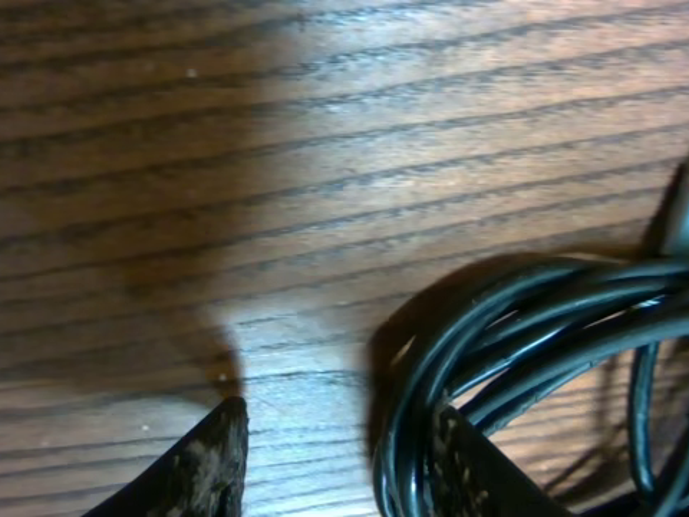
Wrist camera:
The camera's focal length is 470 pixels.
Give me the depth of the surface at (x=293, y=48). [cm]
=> 7.6 centimeters.
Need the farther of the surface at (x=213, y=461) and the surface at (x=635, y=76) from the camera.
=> The surface at (x=635, y=76).
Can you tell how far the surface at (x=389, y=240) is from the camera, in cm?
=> 9.3 centimeters.
